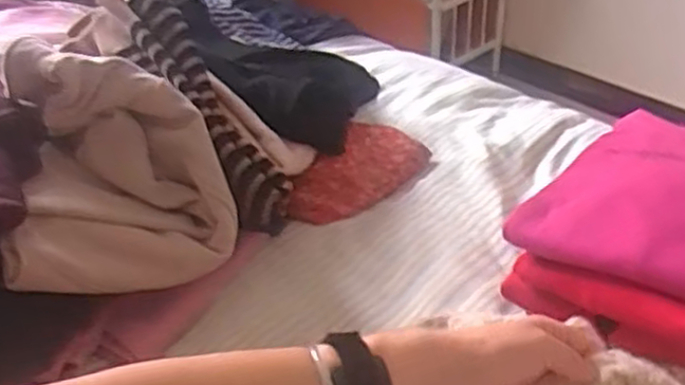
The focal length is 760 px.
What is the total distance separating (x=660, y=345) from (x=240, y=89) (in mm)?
537

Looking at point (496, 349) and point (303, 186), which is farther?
point (303, 186)

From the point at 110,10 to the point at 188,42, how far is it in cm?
8.8

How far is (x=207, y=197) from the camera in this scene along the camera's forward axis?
2.511 feet

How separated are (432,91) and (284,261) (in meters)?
0.422

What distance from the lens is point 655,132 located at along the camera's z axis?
77.2 cm

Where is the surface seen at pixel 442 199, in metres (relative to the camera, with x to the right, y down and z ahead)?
(0.120, 0.008, 0.910)

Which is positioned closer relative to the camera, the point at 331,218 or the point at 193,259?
the point at 193,259

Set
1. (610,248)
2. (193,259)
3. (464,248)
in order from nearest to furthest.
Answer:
(610,248)
(193,259)
(464,248)

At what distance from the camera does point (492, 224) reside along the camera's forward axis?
0.869 metres

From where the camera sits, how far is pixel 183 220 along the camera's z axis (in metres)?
0.785

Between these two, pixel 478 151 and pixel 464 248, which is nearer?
pixel 464 248

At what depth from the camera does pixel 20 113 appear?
0.753 metres

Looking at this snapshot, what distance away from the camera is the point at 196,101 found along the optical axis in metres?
0.782

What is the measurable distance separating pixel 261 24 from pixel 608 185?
680 millimetres

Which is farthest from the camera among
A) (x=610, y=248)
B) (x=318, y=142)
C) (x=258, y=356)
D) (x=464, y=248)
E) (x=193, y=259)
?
(x=318, y=142)

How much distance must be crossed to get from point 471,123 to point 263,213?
0.379m

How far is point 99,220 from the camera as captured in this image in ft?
2.383

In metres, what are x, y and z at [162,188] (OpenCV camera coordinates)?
(-0.178, -0.003, 0.780)

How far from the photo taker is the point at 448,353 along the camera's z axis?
1.578 ft

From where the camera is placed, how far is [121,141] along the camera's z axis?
770mm

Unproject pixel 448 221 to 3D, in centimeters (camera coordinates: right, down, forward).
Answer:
(12.3, 3.3, 87.5)

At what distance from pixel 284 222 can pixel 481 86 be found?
45.1 cm
